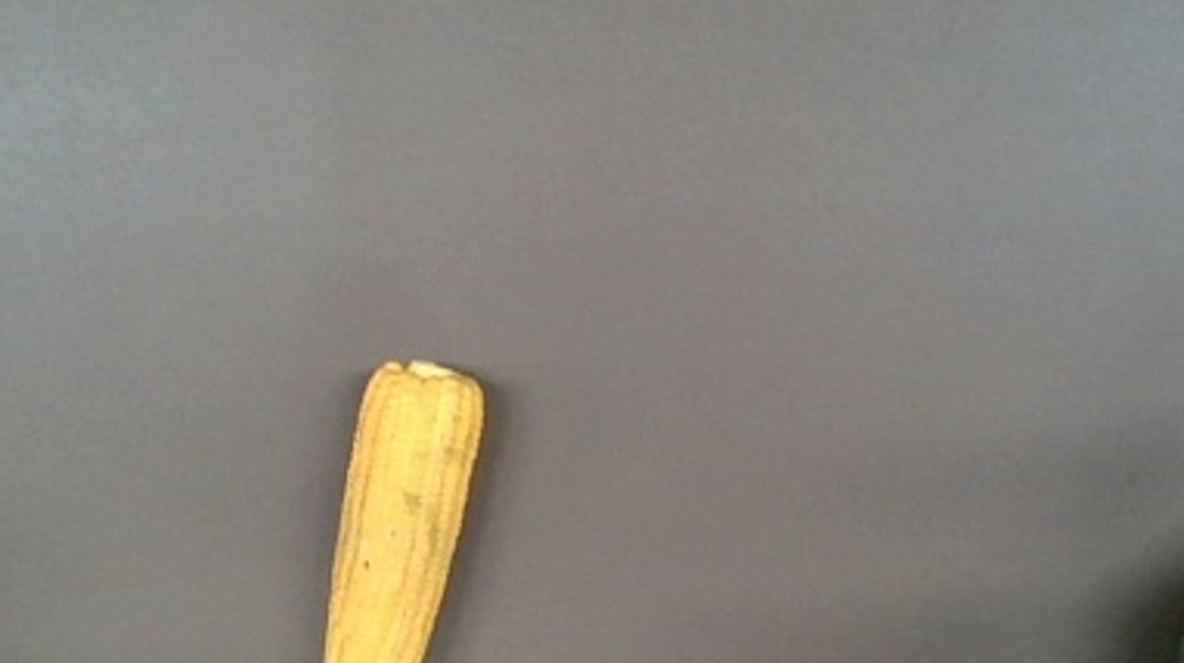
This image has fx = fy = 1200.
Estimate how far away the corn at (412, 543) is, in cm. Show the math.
True span: about 4.8 cm
Edges: (341, 529), (454, 552)
Span in the image = sqrt((454 - 341)^2 + (552 - 529)^2) = 115 px
Distance from the camera = focal length * true span / span in the image = 1200 * 4.8 / 115 = 50.1 cm
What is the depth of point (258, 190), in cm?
51.6
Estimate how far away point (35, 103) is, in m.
0.510
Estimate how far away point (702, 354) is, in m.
0.525
